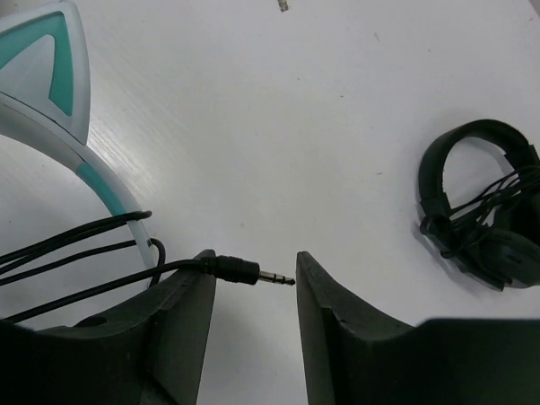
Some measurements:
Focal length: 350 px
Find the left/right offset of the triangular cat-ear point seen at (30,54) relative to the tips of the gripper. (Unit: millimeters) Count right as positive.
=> -77
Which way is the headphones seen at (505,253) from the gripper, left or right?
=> right
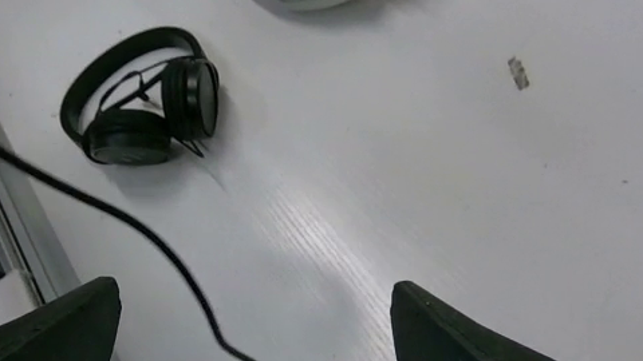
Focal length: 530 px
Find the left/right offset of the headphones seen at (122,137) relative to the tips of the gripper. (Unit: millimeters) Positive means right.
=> -115
